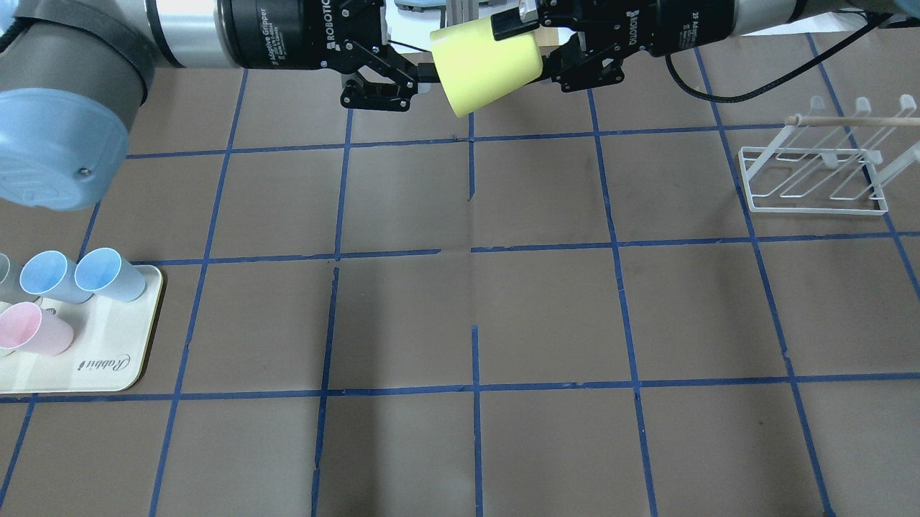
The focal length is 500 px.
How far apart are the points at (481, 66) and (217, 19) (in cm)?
19.9
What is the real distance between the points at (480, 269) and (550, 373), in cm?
20.8
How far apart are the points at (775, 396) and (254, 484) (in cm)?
79.0
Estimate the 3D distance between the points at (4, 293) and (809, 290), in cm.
133.5
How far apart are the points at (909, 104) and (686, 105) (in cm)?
33.2
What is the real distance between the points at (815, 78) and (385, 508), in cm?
111.0
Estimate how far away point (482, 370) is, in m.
0.795
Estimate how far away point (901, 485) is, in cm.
69.8
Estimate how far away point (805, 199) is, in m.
0.886
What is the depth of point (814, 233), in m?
0.863
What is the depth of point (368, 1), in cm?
36.4
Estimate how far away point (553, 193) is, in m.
0.919
